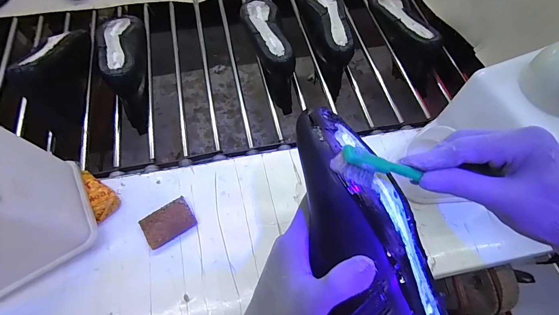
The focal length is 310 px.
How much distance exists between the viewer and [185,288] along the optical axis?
42.6 cm

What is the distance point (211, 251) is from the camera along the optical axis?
0.450m

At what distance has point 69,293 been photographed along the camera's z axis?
1.390ft

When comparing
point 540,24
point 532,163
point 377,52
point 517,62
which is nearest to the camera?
point 532,163

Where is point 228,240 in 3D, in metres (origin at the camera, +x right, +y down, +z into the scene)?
(-0.073, 0.119, 0.458)

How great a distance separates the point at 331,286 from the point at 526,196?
145 millimetres

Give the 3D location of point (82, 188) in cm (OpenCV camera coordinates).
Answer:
(-28.8, 4.4, 46.4)

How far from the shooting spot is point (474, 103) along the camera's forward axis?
41.6cm

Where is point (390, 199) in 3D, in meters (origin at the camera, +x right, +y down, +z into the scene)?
(0.090, 0.034, 0.248)

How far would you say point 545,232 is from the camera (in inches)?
8.11

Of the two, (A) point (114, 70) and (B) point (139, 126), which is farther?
(B) point (139, 126)

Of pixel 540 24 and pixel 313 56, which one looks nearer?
pixel 540 24

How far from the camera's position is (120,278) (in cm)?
43.3

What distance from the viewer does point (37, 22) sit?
0.710 metres

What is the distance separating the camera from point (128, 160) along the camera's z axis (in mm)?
715

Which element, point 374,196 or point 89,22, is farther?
point 89,22

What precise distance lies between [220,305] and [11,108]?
58.3 cm

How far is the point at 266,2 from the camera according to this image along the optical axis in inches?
26.52

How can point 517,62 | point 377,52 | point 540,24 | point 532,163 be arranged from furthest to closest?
point 377,52 → point 540,24 → point 517,62 → point 532,163

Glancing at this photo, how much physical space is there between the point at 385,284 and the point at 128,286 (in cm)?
35.9

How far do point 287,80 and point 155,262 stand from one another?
0.388 m

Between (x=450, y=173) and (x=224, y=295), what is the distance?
0.326 metres

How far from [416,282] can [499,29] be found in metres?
0.486
